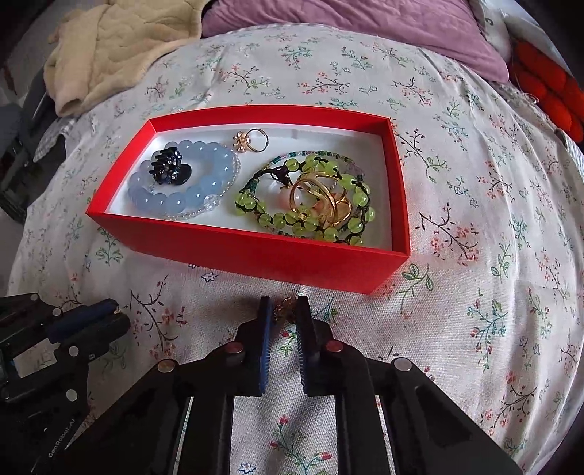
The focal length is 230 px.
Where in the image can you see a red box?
(255, 251)

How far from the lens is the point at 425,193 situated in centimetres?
14.5

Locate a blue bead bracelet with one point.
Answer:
(204, 190)

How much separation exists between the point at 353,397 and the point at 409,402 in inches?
0.72

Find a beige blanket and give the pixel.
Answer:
[120, 48]

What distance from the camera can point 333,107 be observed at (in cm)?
18.6

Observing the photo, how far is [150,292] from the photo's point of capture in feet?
0.432

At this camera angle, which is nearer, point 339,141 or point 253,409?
point 253,409

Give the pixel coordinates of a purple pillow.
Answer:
(365, 26)

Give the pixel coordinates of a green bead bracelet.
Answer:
(277, 219)

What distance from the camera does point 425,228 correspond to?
0.133m

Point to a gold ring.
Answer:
(252, 140)

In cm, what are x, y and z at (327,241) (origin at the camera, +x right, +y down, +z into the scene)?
(1.5, -0.2, 8.0)

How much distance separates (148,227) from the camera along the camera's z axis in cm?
9.6

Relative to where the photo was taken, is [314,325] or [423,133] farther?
[423,133]

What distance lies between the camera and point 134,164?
0.132 meters

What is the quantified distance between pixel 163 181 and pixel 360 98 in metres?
0.210

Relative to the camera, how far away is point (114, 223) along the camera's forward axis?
103mm

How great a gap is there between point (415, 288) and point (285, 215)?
87mm

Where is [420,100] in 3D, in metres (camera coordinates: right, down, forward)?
(0.161, -0.174, 0.189)

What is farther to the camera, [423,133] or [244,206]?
[423,133]

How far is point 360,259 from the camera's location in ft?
0.276

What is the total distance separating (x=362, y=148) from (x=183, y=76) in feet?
1.036
